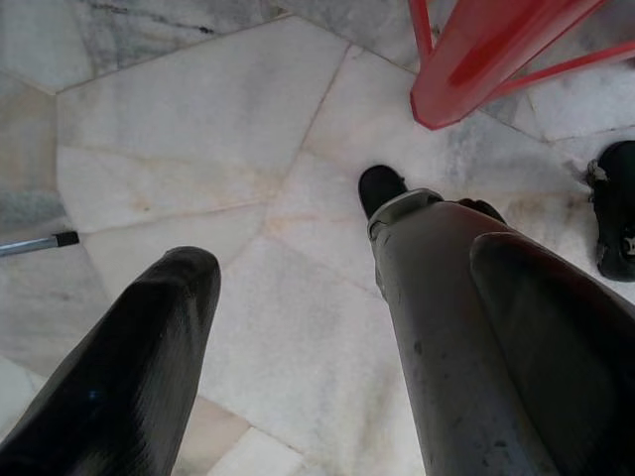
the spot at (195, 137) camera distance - 618 mm
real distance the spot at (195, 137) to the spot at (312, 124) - 182 mm
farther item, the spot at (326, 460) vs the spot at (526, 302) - the spot at (326, 460)
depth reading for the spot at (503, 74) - 342 mm
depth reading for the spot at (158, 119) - 620 mm
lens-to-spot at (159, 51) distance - 602 mm
